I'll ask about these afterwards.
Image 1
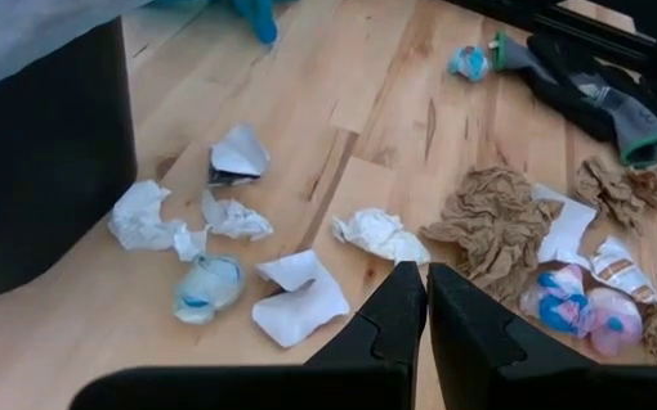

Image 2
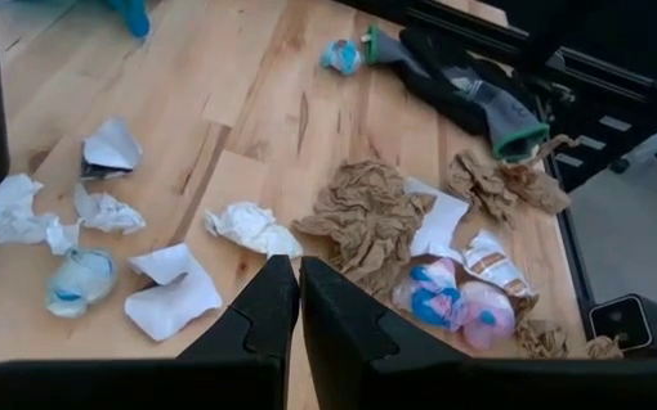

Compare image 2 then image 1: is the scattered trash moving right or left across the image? right
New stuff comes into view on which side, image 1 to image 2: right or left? right
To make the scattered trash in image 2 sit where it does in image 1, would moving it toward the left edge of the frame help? no
